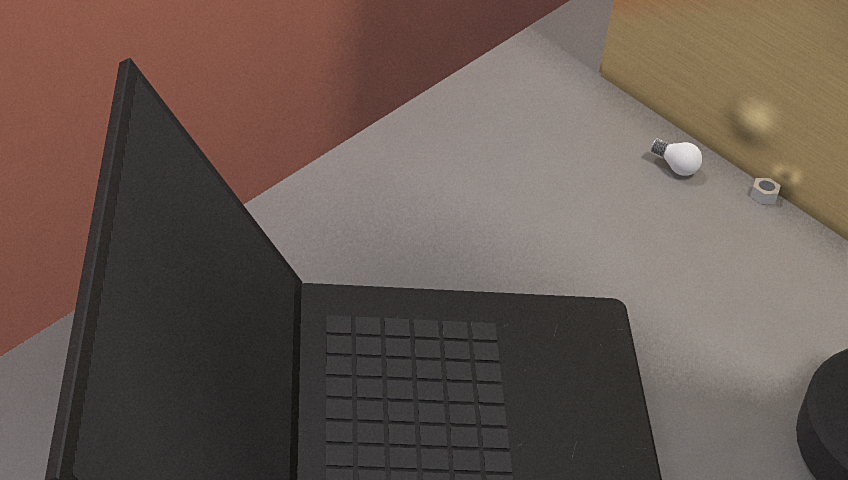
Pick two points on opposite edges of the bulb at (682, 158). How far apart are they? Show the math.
Physical span ≈ 3.3 cm
Edges: (659, 155), (701, 161)
Span in the image = √((701 - 659)² + (161 - 155)²) = 42 px
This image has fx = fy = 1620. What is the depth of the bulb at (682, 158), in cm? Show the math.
Distance from the camera = focal length · physical span / span in the image = 1620 · 3.3 / 42 = 127.3 cm
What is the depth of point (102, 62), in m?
1.291
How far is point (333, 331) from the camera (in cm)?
104.3
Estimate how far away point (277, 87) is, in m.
1.507
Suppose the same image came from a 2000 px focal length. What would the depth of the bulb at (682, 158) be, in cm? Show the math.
Distance from the camera = focal length · physical span / span in the image = 2000 · 3.3 / 42 = 157.1 cm
